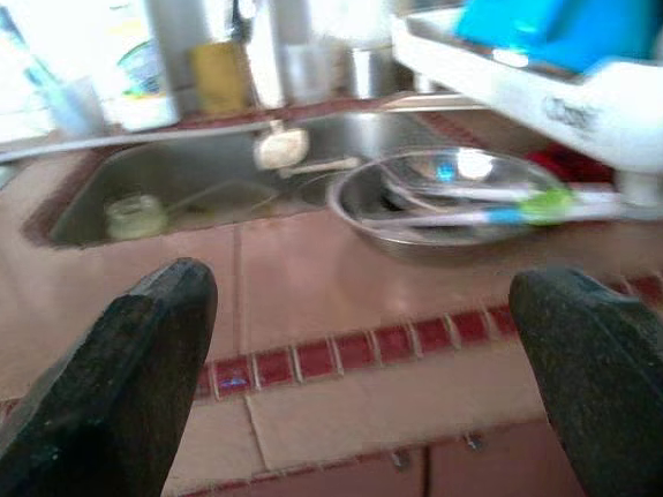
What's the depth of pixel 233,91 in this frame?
65.8 centimeters.
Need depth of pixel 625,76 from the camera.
23.3 centimeters.
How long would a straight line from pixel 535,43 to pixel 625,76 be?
6.3 centimeters.
